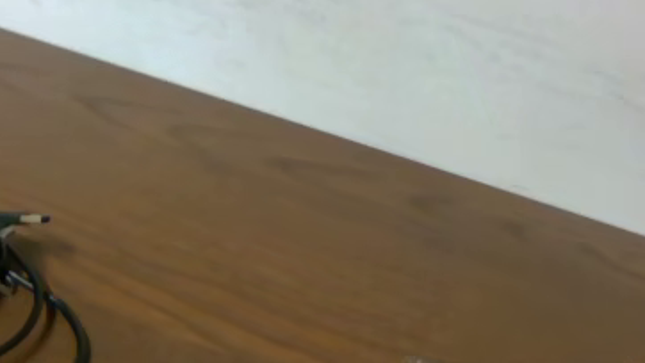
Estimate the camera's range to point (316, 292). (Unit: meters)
0.387 m
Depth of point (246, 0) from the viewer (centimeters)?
59.9 cm
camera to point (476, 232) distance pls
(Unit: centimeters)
51.5 cm
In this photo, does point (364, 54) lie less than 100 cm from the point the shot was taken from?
Yes
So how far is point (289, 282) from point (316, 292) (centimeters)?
2.0 cm
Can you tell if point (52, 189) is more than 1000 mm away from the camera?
No
